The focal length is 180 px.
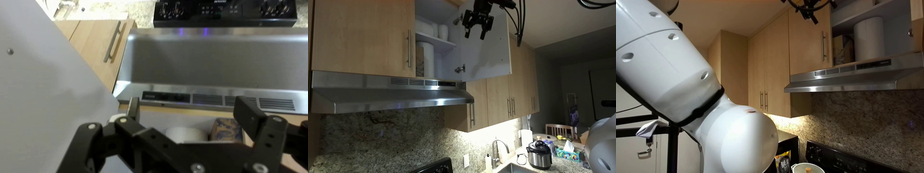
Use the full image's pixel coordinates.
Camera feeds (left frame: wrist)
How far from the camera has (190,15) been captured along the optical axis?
1023 millimetres

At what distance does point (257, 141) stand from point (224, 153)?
0.018m

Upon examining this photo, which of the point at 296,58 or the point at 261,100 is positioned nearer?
the point at 296,58

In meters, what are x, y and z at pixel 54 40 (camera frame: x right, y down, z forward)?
(-0.170, -0.077, 0.298)

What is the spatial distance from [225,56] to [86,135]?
0.445 metres

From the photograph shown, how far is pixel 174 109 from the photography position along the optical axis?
525mm

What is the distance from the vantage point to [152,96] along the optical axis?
0.539m

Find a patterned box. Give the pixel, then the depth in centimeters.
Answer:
(227,131), 49.4 centimeters

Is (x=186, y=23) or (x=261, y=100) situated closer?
(x=261, y=100)

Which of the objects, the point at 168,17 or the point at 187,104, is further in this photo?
the point at 168,17

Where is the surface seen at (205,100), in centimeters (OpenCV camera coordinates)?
(14.6, 3.9, 51.4)

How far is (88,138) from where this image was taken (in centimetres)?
9.6

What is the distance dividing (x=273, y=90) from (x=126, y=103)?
0.432 meters

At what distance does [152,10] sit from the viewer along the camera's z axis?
4.065 ft

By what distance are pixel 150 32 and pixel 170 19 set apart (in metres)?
0.622

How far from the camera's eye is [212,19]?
995 millimetres

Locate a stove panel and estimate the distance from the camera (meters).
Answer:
(223, 12), 1.000 meters

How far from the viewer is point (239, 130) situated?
1.605 feet

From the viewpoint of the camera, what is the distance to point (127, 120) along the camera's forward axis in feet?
0.377
